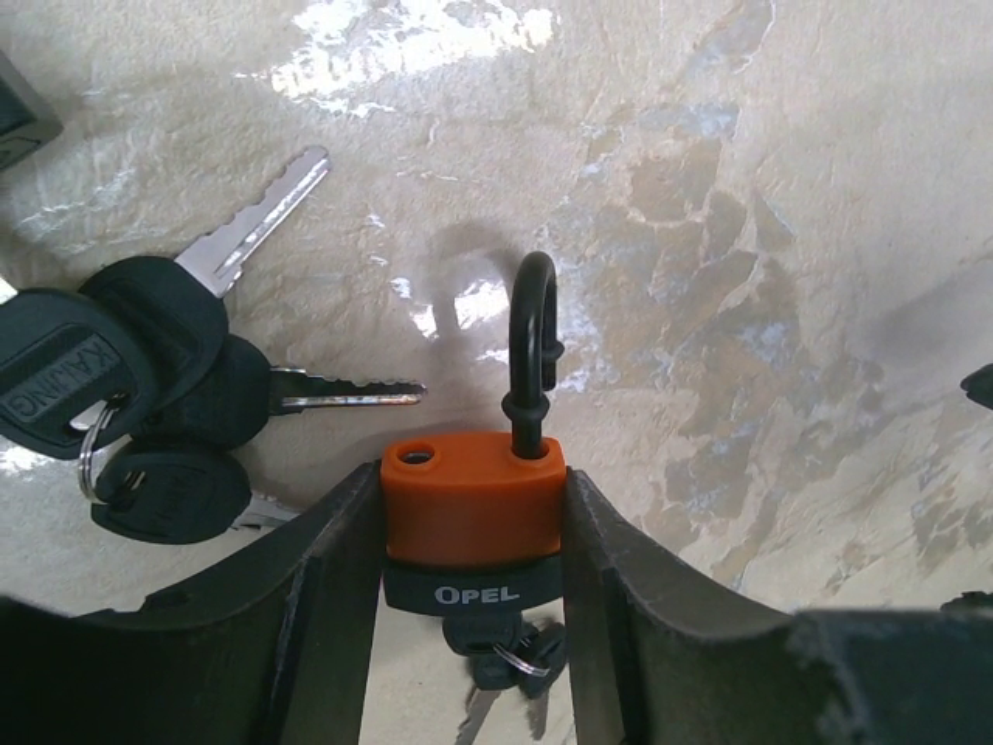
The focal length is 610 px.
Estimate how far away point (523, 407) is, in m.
0.129
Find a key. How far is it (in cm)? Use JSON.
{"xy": [166, 298], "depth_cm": 11.1}
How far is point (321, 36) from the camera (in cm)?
11.6
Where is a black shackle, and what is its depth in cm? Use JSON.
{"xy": [536, 349], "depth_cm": 12.4}
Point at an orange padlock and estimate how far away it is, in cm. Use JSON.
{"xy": [474, 497], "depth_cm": 13.0}
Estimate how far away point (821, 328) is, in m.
0.202
